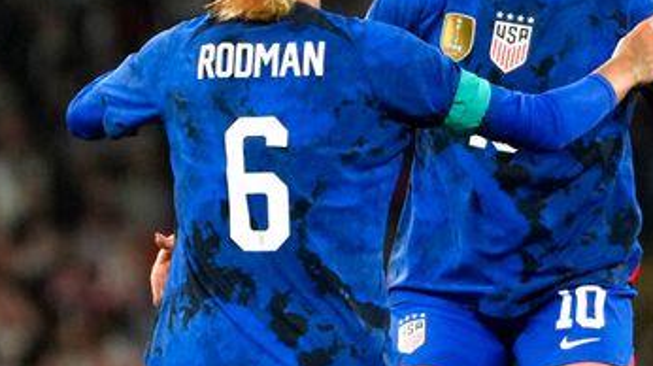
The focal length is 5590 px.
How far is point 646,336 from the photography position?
39989mm

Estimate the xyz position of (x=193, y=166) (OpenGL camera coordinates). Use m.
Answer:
(-0.28, 0.03, -11.84)

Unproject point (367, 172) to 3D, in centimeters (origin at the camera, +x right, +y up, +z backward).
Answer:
(9, 2, -1188)

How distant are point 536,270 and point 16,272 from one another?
24.9 m

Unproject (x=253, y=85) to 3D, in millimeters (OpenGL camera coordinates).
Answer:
(-152, 204, -11718)

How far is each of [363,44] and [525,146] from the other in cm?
57

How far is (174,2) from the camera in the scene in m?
41.9

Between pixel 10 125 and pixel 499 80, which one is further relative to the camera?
pixel 10 125

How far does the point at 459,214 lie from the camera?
540 inches

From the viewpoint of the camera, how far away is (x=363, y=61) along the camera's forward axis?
38.7 ft

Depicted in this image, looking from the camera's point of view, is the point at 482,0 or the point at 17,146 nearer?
the point at 482,0

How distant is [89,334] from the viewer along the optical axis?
37551 mm

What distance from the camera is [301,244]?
11.7 m

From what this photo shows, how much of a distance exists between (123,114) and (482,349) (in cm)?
185

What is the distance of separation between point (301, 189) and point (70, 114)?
0.77 metres

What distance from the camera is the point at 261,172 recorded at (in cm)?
1166

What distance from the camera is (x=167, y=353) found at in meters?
11.8

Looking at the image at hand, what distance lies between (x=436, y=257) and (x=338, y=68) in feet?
6.79

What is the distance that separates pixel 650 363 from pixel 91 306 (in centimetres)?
381

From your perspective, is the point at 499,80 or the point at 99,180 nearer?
the point at 499,80

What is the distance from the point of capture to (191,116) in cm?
1185
